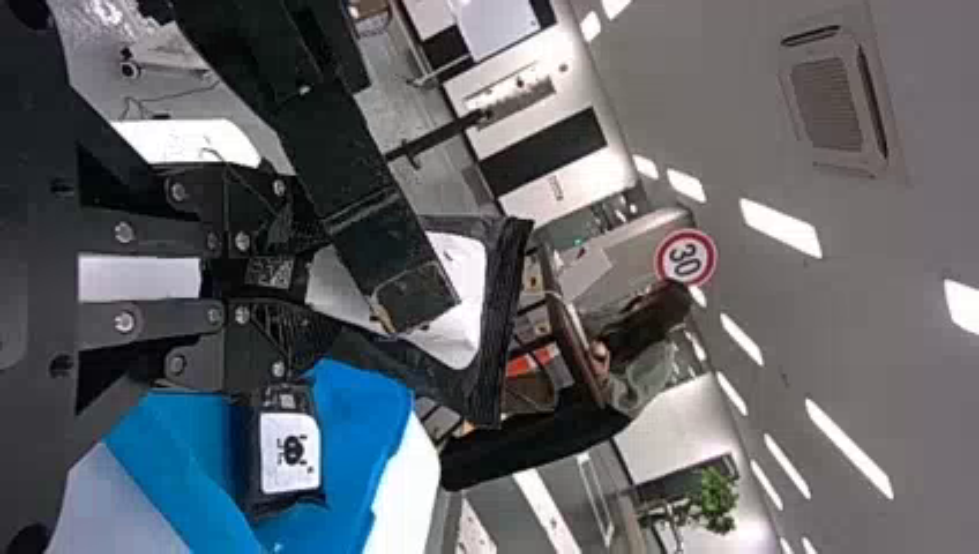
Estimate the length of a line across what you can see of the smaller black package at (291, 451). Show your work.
Physical size ≈ 6.7 cm
Edge pixels: (241, 453), (320, 450)
Size in the image = √((320 − 241)² + (453 − 450)²) = 79 px
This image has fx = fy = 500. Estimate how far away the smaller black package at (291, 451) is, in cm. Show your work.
Depth = focal length × physical size ÷ size in the image = 500 × 6.7 ÷ 79 = 42.4 cm
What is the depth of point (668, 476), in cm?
694.2
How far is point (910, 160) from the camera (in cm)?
246.9
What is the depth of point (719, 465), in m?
6.919
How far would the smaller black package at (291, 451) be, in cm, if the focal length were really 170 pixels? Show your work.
Depth = focal length × physical size ÷ size in the image = 170 × 6.7 ÷ 79 = 14.4 cm
